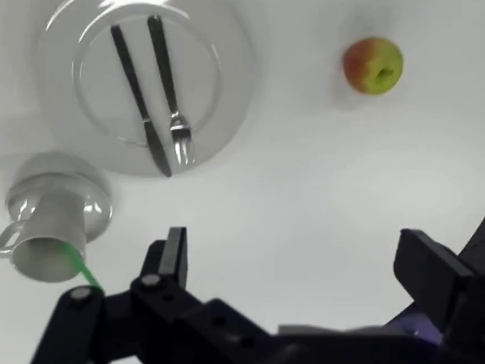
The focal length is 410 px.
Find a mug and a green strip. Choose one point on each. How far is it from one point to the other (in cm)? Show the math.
Mug: pixel (54, 226), depth ≈ 50.0 cm
Green strip: pixel (83, 271), depth ≈ 50.0 cm
Gap in the image plane ≈ 6.5 cm
Depth gap = 50.0 − 50.0 = 0.0 cm
Distance = √(gap in the image plane² + depth gap²) = √(6.5² + 0.0²) = 6.5 cm
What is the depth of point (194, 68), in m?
0.51
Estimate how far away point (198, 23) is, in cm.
47.7
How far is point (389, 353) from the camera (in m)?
0.09
